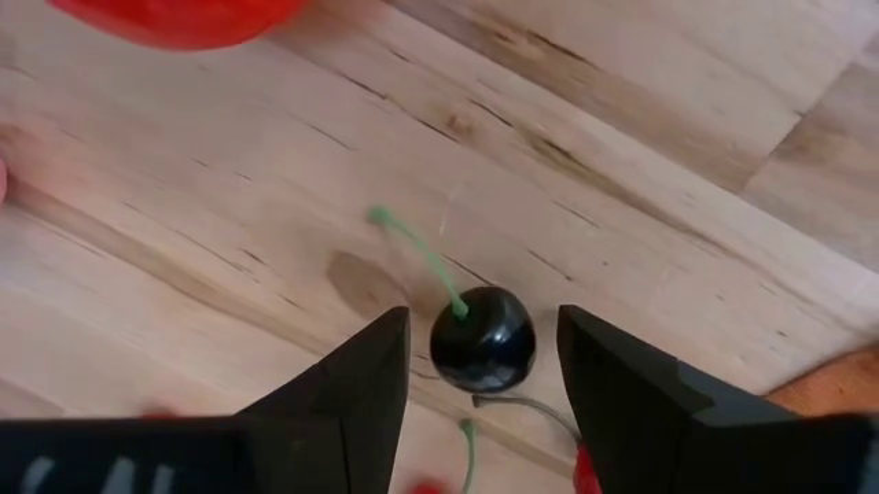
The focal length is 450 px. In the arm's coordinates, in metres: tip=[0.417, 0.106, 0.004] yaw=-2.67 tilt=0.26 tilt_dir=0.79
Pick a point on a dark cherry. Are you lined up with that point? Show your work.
Dark cherry: at (482, 339)
Spot straight below the gripper: (491, 323)
Offset right in the image ~ -0.001 m
Offset up in the image ~ 0.000 m
Image right, in the arm's axes = (cos(yaw), sin(yaw)) = (cos(-2.67), sin(-2.67)) = (-0.891, -0.454)
Image up, in the arm's axes = (-sin(yaw), cos(yaw)) = (0.454, -0.891)
Move = offset right * image right + offset up * image up = -0.001 * (-0.891, -0.454) + 0.000 * (0.454, -0.891) = (0.001, 0.000) m
Goal = tip + move = (0.417, 0.106) + (0.001, 0.000) = (0.418, 0.106) m
Distance to move = sqrt(0.001**2 + 0.000**2) = 0.001 m
Lined up (within 0.02 m)? 0.001 < 0.02, so yes
